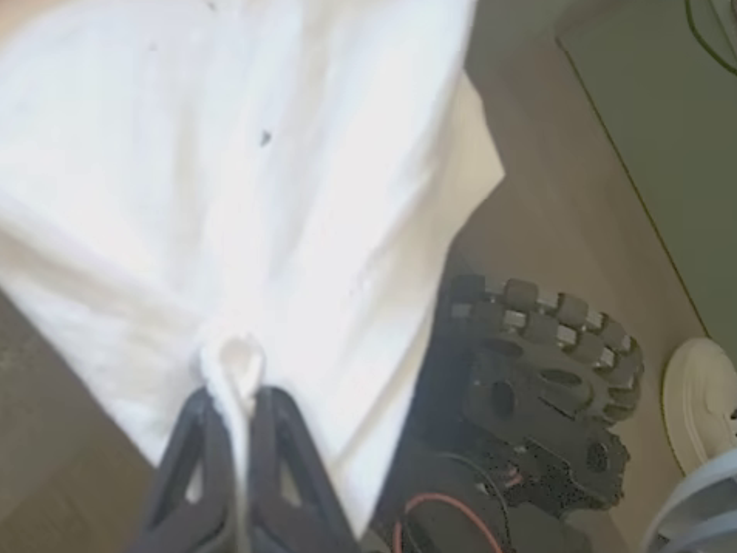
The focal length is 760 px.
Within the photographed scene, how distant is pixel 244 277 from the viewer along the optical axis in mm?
116

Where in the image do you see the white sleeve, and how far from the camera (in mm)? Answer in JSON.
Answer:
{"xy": [176, 142], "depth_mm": 121}

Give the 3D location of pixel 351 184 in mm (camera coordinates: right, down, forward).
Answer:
(-3, -15, 129)

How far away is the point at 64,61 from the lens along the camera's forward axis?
119 mm

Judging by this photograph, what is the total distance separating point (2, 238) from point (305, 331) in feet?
0.156

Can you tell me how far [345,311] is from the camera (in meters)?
0.119

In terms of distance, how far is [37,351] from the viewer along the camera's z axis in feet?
0.513

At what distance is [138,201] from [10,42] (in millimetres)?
34

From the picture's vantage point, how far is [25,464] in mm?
158

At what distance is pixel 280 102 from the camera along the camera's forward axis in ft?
0.428

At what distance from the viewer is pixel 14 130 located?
0.113 m

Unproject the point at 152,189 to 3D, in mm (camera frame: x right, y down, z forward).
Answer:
(-34, -14, 117)

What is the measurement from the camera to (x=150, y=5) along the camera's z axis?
0.415 ft
